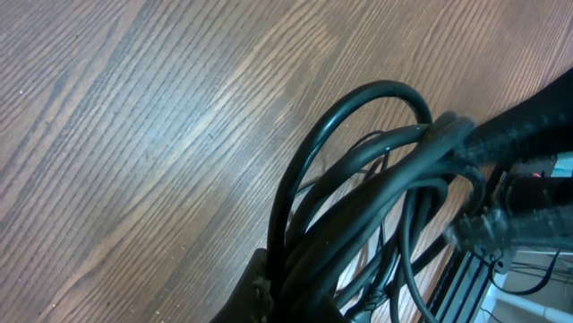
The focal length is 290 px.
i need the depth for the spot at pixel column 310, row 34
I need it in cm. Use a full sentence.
Relative to the camera, the spot at pixel column 310, row 34 sits at a depth of 34.8 centimeters.
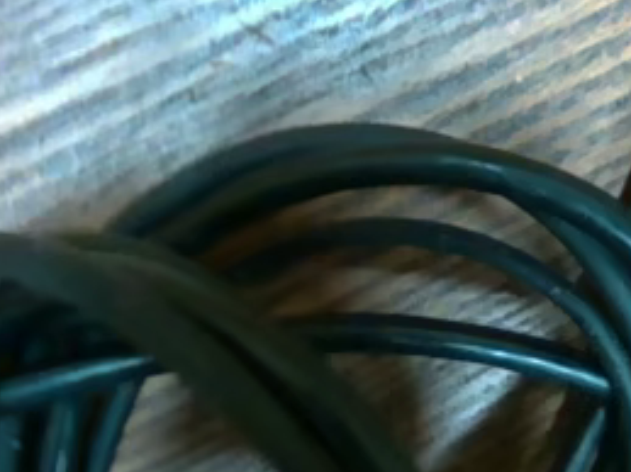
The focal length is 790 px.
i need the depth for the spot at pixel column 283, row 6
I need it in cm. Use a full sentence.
Relative to the camera, the spot at pixel column 283, row 6 sits at a depth of 10.6 centimeters.
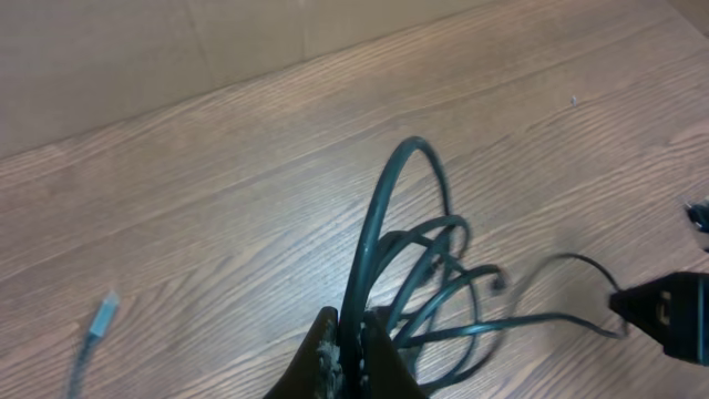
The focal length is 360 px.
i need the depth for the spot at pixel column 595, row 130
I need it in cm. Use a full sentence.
Relative to the camera, the spot at pixel column 595, row 130 sits at a depth of 58.5 centimeters.
